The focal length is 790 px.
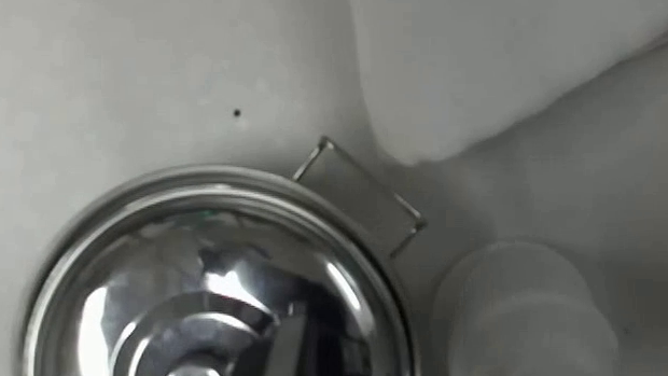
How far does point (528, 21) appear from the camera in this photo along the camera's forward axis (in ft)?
0.582

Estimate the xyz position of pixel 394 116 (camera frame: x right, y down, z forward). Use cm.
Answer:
(1.4, -1.6, 18.2)

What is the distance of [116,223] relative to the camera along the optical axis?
19.3 cm

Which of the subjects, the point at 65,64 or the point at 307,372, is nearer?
the point at 307,372

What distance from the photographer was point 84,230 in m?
0.195

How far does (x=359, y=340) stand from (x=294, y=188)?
0.040 meters

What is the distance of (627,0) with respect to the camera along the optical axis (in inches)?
7.16

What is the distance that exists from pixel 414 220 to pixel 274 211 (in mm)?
47

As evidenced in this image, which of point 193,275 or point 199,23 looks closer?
point 193,275

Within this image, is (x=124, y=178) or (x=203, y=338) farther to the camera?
(x=124, y=178)

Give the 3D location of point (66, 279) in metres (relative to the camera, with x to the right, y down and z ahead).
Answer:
(-0.065, 0.023, 0.196)

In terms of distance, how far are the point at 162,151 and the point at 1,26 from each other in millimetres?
55

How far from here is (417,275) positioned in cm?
22.1

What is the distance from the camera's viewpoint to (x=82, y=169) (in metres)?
0.229

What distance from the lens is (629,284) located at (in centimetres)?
21.7

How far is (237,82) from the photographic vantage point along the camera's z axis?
0.735 ft

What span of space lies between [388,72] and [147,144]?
0.266 feet

